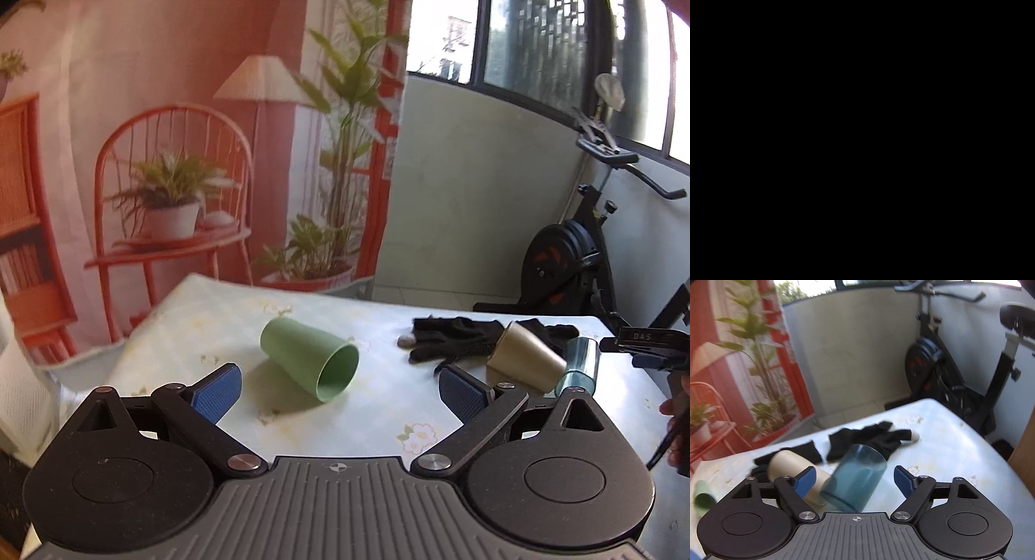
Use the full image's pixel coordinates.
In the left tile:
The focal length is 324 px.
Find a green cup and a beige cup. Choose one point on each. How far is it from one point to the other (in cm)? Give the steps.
Green cup: pixel (311, 358), depth: about 33.0 cm
Beige cup: pixel (524, 362), depth: about 37.7 cm
Gap across the image: about 28.0 cm
Depth gap = 37.7 - 33.0 = 4.7 cm
Straight-line distance = sqrt(gap across the image^2 + depth gap^2) = sqrt(28.0^2 + 4.7^2) = 28.4 cm
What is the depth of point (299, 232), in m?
0.97
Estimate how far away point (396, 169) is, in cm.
127.9
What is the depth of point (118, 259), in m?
0.67
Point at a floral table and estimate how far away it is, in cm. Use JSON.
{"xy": [388, 414], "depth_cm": 34.7}
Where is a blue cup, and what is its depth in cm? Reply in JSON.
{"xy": [580, 367], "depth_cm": 34.3}
